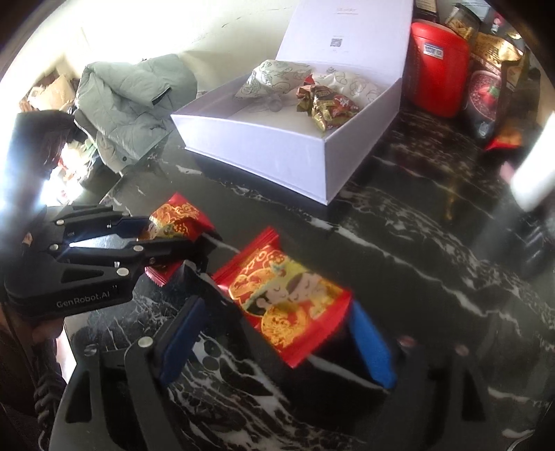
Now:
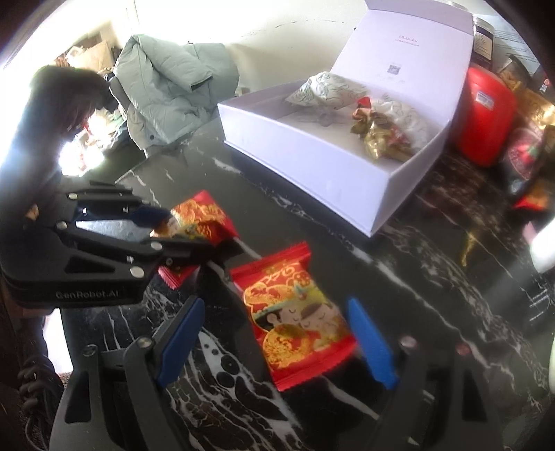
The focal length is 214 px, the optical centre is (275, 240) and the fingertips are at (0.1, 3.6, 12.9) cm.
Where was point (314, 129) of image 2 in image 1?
[262, 117]
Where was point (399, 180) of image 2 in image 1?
[339, 144]
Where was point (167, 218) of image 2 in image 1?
[147, 225]
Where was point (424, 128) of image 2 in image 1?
[373, 91]
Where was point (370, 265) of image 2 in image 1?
[330, 232]
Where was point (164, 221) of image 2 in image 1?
[145, 228]
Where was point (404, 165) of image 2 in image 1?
[340, 128]
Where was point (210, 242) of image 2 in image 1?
[188, 238]
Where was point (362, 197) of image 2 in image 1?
[308, 168]
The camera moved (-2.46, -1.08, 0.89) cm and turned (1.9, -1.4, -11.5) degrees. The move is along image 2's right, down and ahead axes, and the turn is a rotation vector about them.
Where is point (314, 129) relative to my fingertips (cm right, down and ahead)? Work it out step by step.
In image 1: (262, 117)
Lens distortion: too large to triangulate
Depth ≈ 25.5 cm
Right of the camera ≈ 5.2 cm
Down from the camera ≈ -14.7 cm
Offset = (right, down, depth) − fingertips = (5.2, -14.7, 25.5) − (0.1, 3.6, 12.9) = (5.1, -18.3, 12.6) cm
Between the fingers? no
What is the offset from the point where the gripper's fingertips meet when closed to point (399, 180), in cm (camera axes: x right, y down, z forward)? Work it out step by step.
In image 1: (339, 144)
Lens distortion: too large to triangulate
Depth ≈ 12.7 cm
Right of the camera ≈ 8.6 cm
Down from the camera ≈ -4.1 cm
Offset = (right, down, depth) − fingertips = (8.6, -4.1, 12.7) − (0.1, 3.6, 12.9) = (8.5, -7.7, -0.2) cm
Between the fingers? no
